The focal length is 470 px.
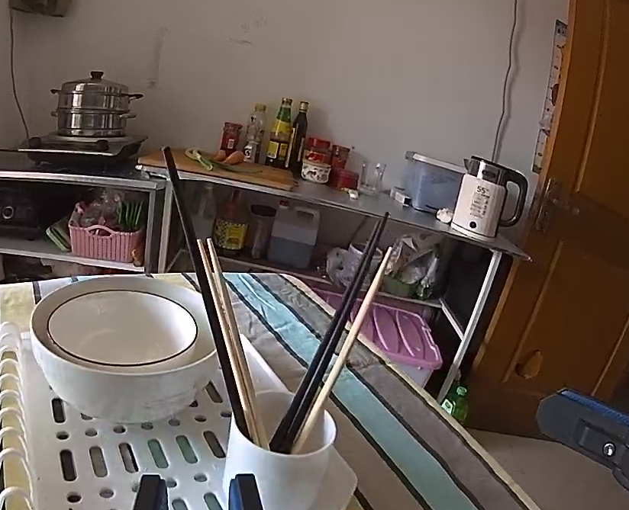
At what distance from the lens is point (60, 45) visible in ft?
4.919

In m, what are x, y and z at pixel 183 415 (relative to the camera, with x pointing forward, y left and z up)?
(0.353, 0.105, -0.130)

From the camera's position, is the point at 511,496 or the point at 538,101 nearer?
the point at 511,496

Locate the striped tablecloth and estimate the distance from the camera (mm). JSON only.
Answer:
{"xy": [438, 490], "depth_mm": 355}

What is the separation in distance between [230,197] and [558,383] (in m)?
1.452

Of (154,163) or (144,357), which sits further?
(154,163)

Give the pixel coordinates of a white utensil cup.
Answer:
(283, 452)

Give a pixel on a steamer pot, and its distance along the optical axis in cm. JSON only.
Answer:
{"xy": [94, 104], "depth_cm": 131.4}

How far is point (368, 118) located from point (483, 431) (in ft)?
4.150

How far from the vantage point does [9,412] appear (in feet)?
0.847

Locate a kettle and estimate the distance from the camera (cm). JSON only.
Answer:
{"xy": [483, 195], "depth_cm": 134.4}

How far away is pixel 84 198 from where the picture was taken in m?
1.382

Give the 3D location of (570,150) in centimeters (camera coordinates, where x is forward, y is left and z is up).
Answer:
(138.4, -86.5, 39.1)

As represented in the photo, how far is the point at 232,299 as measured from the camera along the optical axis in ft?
1.966

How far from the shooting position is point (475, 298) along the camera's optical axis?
60.53 inches

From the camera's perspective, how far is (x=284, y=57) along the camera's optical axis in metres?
1.620

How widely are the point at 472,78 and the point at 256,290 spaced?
1.456 metres

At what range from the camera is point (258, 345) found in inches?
19.93

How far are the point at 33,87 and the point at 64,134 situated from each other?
450 mm

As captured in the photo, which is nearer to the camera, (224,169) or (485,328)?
(224,169)

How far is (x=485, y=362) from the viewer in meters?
1.602
